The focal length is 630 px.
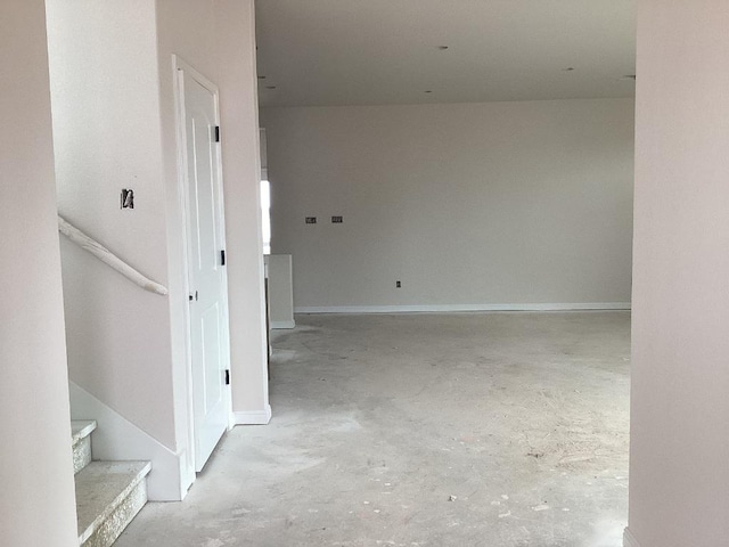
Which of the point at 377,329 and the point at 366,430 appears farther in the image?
the point at 377,329

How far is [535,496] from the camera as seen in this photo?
2951 mm

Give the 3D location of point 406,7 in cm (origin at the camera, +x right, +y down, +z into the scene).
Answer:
(29, -188, 447)

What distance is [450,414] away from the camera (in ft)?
13.8

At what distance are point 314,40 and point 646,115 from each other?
12.0 ft

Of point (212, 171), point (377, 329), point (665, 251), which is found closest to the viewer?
point (665, 251)

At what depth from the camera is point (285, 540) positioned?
2.56 m

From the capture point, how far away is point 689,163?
1.85 m

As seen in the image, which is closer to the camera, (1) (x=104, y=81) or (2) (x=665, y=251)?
(2) (x=665, y=251)

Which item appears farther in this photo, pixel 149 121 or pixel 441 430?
pixel 441 430

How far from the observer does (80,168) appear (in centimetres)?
275

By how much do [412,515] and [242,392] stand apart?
163 cm

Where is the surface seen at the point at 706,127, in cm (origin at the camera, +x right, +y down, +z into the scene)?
(95, -41, 175)

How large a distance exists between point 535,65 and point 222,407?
15.2ft

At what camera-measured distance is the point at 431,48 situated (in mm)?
5578

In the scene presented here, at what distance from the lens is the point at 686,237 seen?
1874 mm

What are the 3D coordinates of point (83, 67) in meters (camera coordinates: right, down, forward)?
(-1.21, -0.89, 2.72)

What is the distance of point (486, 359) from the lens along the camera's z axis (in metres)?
5.76

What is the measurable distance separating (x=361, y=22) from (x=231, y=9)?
129cm

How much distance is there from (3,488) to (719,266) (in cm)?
192

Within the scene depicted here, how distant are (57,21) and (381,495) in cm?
256

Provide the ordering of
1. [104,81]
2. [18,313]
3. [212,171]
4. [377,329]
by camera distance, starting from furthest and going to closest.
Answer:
[377,329], [212,171], [104,81], [18,313]

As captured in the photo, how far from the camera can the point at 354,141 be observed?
8500mm
